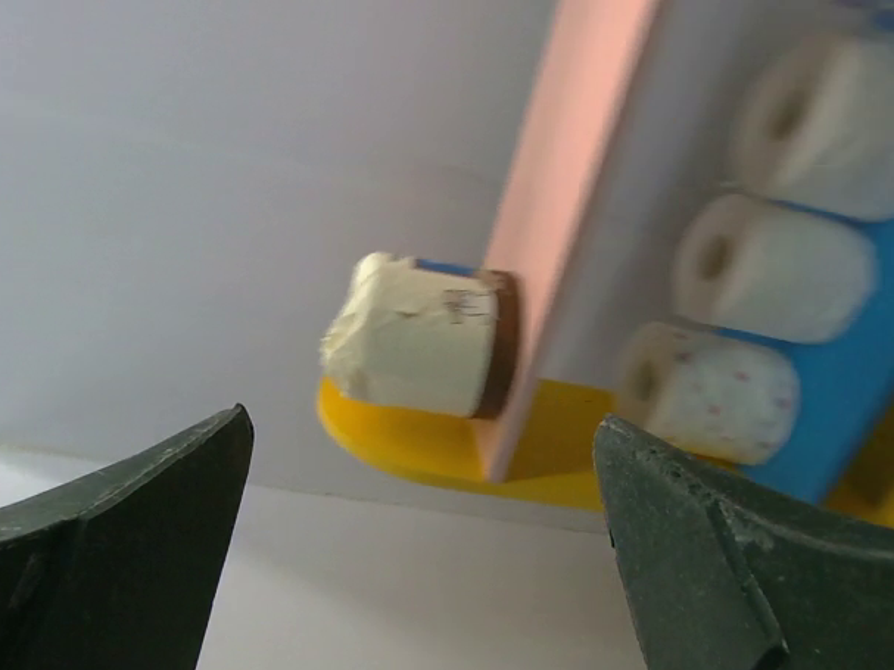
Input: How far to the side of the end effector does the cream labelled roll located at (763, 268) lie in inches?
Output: Right: 9.8 inches
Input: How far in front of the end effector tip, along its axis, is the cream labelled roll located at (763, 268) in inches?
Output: 9.6 inches
